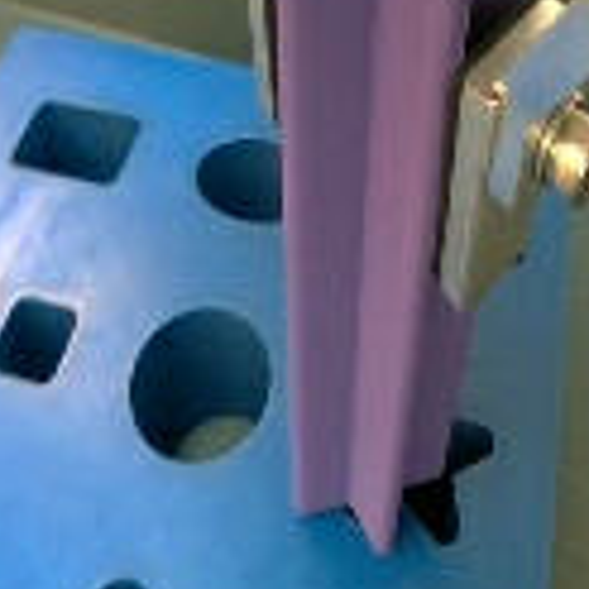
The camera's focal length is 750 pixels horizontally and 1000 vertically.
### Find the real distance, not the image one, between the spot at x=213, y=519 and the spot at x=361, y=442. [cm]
Roughly 5.5 cm in a straight line.

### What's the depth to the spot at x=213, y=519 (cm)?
Looks like 21.0 cm.

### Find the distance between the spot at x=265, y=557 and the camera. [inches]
That's 8.0 in.

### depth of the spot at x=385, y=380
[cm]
The depth is 16.0 cm.

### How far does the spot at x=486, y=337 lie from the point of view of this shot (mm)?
It's roughly 235 mm from the lens.

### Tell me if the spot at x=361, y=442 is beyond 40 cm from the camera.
No

